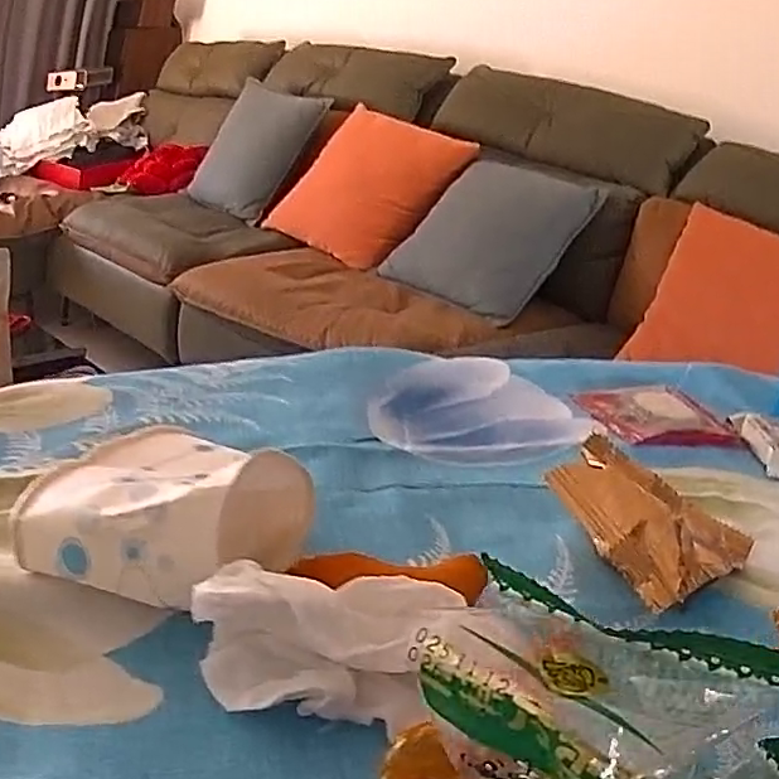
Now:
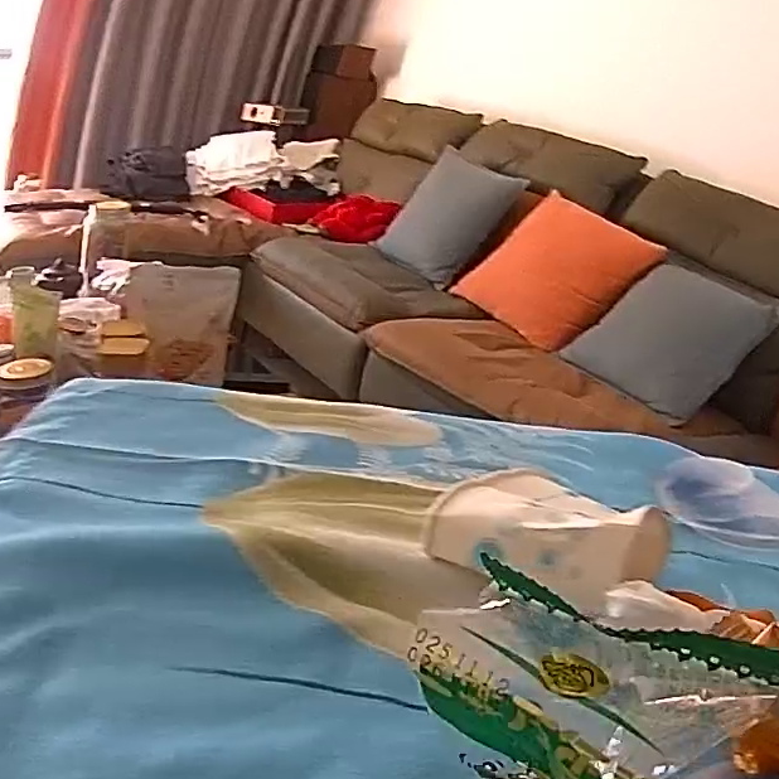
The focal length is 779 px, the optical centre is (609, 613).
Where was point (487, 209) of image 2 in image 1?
[292, 135]
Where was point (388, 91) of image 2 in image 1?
[192, 34]
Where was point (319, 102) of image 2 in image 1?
[123, 58]
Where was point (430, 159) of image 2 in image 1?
[233, 95]
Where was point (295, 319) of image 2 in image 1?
[107, 284]
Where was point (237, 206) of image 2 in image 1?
[45, 179]
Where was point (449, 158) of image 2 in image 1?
[251, 90]
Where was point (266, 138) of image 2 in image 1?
[69, 104]
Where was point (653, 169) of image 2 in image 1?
[462, 67]
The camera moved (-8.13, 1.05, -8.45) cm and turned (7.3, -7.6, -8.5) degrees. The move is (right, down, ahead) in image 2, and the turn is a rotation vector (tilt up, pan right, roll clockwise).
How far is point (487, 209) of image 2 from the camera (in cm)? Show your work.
In image 1: (292, 135)
Lens distortion: too large to triangulate
Depth by eye ≈ 198.1 cm
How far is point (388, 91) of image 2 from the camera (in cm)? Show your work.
In image 1: (192, 34)
Lens distortion: too large to triangulate
Depth by eye ≈ 280.2 cm
